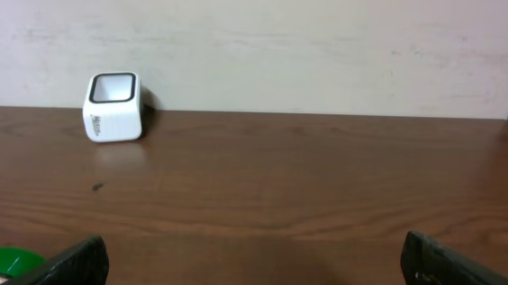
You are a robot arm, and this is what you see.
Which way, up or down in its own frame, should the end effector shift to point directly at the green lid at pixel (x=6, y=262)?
For pointing at the green lid at pixel (x=6, y=262), the required vertical shift in the tool frame is down.
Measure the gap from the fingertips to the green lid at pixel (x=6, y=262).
From the end effector fingertips to the green lid at pixel (x=6, y=262) it is 214 millimetres.
